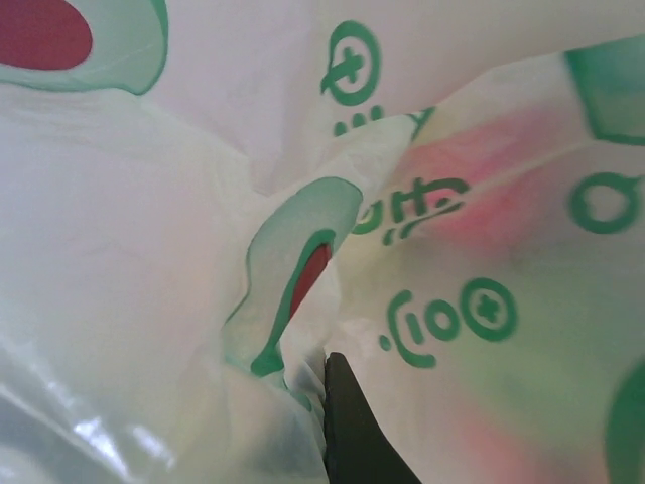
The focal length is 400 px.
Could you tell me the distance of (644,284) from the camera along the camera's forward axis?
0.154m

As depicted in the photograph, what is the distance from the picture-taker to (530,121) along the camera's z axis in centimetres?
17.4
